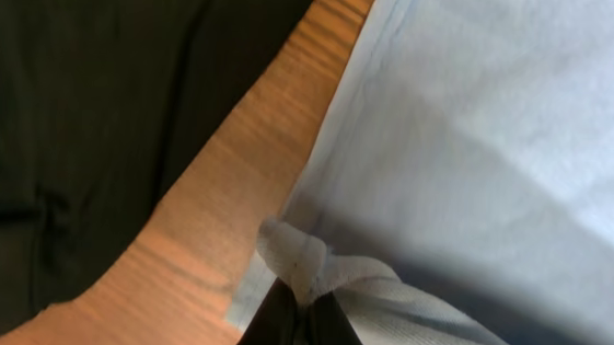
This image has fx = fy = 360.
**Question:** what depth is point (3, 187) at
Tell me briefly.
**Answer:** From the lens, point (3, 187) is about 0.197 m away.

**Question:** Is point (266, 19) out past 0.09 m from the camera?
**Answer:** Yes

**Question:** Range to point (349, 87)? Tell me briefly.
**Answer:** The z-distance from the camera to point (349, 87) is 0.171 m.

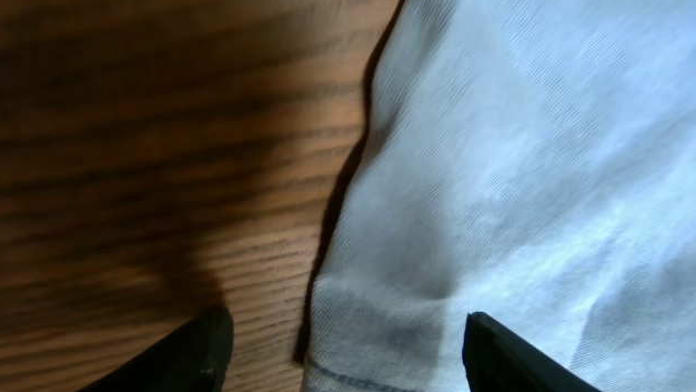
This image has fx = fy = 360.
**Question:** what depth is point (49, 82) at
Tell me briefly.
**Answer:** From the lens, point (49, 82) is about 0.071 m away.

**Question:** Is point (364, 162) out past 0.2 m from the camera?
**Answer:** No

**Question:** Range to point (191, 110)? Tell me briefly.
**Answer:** The z-distance from the camera to point (191, 110) is 0.079 m.

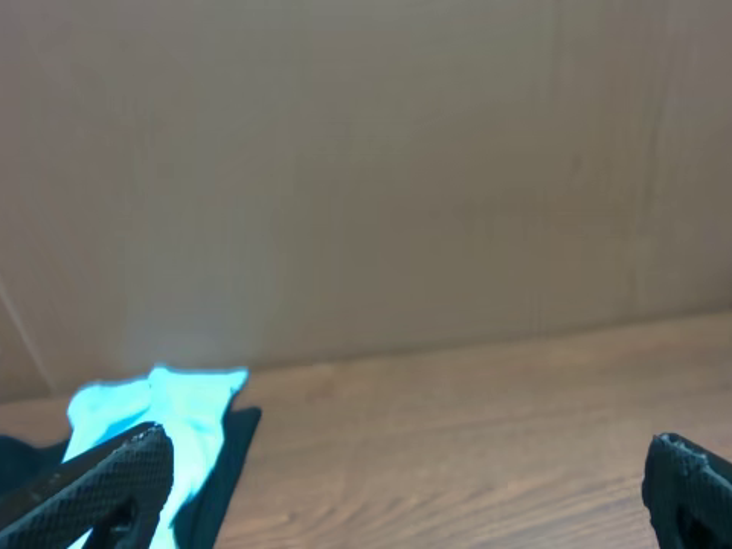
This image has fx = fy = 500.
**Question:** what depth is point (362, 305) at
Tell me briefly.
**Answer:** From the lens, point (362, 305) is about 0.650 m away.

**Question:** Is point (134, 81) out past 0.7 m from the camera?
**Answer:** No

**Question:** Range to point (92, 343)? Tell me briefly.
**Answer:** The z-distance from the camera to point (92, 343) is 0.673 m.

